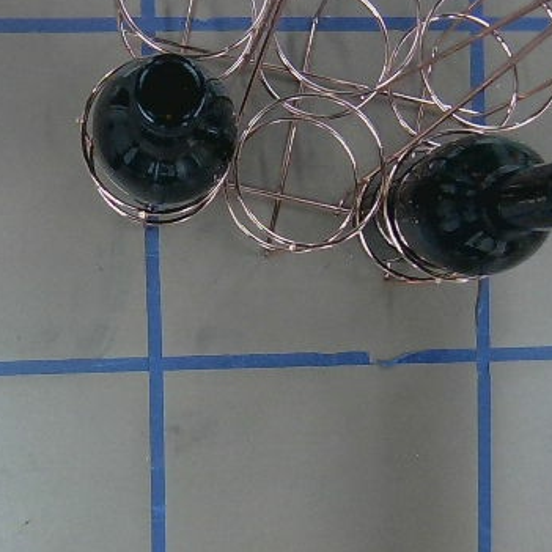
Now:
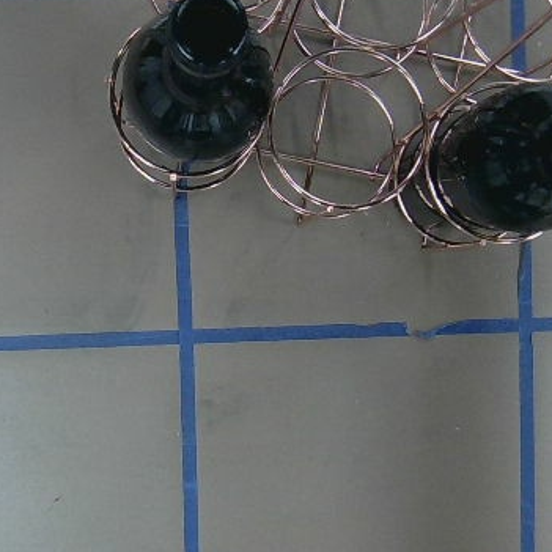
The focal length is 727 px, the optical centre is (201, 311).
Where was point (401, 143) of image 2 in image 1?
[363, 182]
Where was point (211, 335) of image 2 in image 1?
[180, 363]
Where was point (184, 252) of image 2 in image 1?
[155, 282]
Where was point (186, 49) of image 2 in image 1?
[148, 113]
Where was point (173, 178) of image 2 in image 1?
[142, 215]
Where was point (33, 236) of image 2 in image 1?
[7, 265]
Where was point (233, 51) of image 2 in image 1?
[193, 114]
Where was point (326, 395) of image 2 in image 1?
[291, 422]
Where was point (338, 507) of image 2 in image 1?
[302, 530]
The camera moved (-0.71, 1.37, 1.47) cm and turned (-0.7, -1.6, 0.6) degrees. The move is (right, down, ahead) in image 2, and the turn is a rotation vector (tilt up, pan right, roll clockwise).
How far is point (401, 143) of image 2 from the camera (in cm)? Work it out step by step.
In image 1: (363, 182)
Lens distortion: small
Without the rotation = (363, 182) rotated by (0.7, 1.6, -0.6) degrees = (383, 170)
Parallax in y = 170 - 143 = 27 px
Pixels from centre = 170 - 311 = -141 px
Depth = (focal length × move down - pixels from centre × move ahead) / parallax = (727 × 1.37 - (-141) × 1.47) / 27 = (995.99 - (-207.27)) / 27 = 1203.26 / 27 = 44.6 cm
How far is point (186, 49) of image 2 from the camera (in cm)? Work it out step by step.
In image 1: (148, 113)
Lens distortion: small
Without the rotation = (148, 113) rotated by (0.7, 1.6, -0.6) degrees = (166, 104)
Parallax in y = 104 - 49 = 55 px
Pixels from centre = 104 - 311 = -207 px
Depth = (focal length × move down - pixels from centre × move ahead) / parallax = (727 × 1.37 - (-207) × 1.47) / 55 = (995.99 - (-304.29)) / 55 = 1300.28 / 55 = 23.6 cm
